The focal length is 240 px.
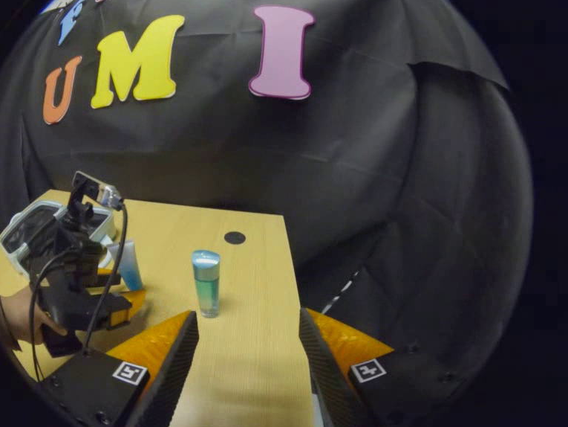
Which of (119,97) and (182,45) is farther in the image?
(119,97)

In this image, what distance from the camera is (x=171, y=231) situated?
0.555m

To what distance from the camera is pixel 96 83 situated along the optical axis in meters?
0.442

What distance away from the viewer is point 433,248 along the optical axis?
1.783ft

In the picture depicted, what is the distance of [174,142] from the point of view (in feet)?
1.865

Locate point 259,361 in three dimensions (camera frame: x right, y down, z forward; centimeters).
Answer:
(-2.9, 26.2, 28.8)

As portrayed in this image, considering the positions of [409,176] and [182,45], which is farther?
[409,176]

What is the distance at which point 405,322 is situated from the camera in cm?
57.2

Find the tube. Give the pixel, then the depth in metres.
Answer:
(130, 268), 0.305 metres

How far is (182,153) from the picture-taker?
0.589 metres

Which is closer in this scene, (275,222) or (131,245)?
(131,245)

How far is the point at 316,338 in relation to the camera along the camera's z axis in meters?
0.108

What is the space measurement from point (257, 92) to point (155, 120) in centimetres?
30.2

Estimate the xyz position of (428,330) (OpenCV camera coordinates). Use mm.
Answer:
(429, 377, 482)

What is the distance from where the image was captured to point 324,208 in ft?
2.330

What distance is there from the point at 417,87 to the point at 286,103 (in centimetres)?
44.1

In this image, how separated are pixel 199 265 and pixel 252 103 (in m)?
0.479

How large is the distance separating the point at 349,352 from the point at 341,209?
64.4cm
